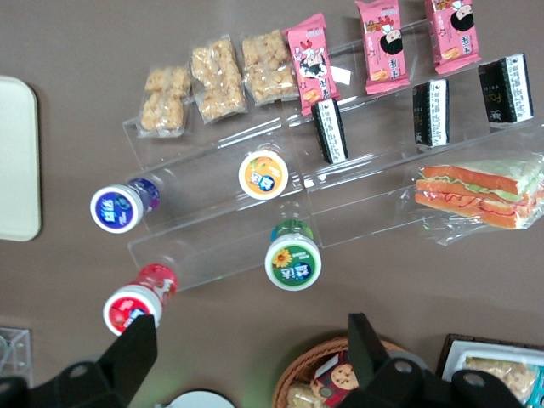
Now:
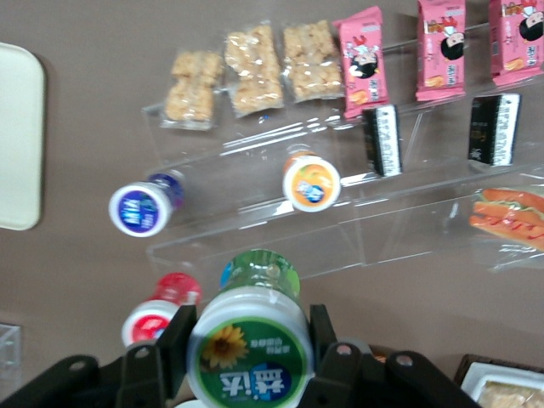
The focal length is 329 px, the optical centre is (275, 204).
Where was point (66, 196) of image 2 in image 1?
[62, 207]
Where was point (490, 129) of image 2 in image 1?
[425, 113]
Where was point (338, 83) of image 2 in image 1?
[291, 85]
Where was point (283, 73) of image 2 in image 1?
[244, 80]
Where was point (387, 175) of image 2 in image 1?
[334, 162]
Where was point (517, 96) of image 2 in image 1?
[444, 81]
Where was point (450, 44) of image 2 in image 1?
[389, 41]
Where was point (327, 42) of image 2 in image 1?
[280, 49]
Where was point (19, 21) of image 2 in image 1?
[12, 56]
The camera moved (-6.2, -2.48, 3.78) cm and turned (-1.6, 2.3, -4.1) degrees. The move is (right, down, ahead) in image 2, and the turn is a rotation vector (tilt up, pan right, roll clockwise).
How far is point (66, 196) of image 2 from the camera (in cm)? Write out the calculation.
Match in image 1: (62, 207)
Lens distortion: small
Corrected for the turn = (62, 207) rotated by (1.6, -2.3, 4.1) degrees = (43, 182)
Disparity in x = 43 − 66 = -23 px
Pixels from centre = 43 − 275 = -232 px
Depth = (focal length × move right − pixels from centre × move ahead) ÷ disparity = (329 × (-6.2) − (-232) × 3.78) ÷ (-23) = (-2039.8 − (-876.96)) ÷ (-23) = -1162.84 ÷ (-23) = 50.6 cm
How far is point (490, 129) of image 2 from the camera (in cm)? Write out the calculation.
Match in image 1: (425, 113)
Lens distortion: small
Corrected for the turn = (425, 113) rotated by (1.6, -2.3, 4.1) degrees = (417, 115)
Disparity in x = 417 − 490 = -73 px
Pixels from centre = 417 − 275 = 142 px
Depth = (focal length × move right − pixels from centre × move ahead) ÷ disparity = (329 × (-6.2) − 142 × 3.78) ÷ (-73) = (-2039.8 − 536.76) ÷ (-73) = -2576.56 ÷ (-73) = 35.3 cm
